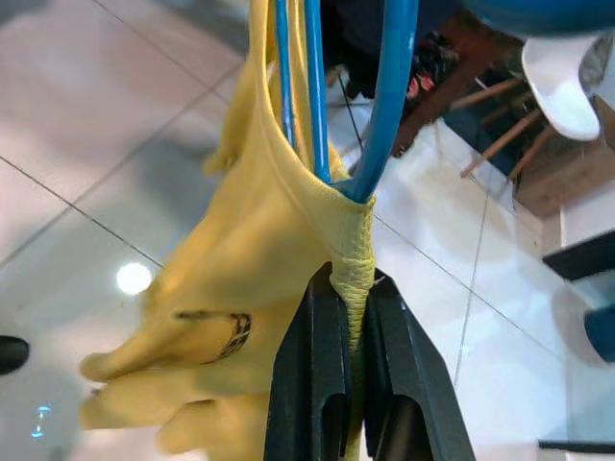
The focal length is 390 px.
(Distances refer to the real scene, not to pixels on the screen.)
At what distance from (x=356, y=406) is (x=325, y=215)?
3.9 cm

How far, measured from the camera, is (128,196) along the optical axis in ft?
2.87

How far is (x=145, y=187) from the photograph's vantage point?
35.39 inches

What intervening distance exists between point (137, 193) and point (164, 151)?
13.4 centimetres

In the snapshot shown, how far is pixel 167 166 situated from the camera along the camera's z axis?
941mm

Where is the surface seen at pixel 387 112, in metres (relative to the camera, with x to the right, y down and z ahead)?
(0.012, -0.018, 0.061)

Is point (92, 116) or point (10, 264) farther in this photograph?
point (92, 116)

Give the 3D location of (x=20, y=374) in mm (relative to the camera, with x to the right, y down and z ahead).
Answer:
(-496, 258, 663)

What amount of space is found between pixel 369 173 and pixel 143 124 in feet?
3.33

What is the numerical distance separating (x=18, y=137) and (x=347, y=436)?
100.9 cm

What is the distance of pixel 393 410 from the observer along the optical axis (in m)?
0.07

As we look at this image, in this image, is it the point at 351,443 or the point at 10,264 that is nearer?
the point at 351,443

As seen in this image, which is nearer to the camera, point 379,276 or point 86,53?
point 379,276

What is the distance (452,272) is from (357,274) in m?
1.21

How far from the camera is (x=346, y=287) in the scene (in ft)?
0.26

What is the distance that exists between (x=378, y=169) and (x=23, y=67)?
1097 millimetres

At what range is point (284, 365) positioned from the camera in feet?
0.24

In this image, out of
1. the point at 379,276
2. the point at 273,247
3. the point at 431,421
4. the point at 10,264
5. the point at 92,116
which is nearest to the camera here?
the point at 431,421

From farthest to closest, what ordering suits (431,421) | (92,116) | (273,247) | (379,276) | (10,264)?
1. (92,116)
2. (10,264)
3. (273,247)
4. (379,276)
5. (431,421)

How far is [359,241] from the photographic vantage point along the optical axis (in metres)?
0.08

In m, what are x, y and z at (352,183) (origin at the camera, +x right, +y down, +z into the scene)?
(0.008, -0.007, 0.072)

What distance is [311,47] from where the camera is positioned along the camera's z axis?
0.10 m

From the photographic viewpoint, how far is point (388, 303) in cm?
7.9
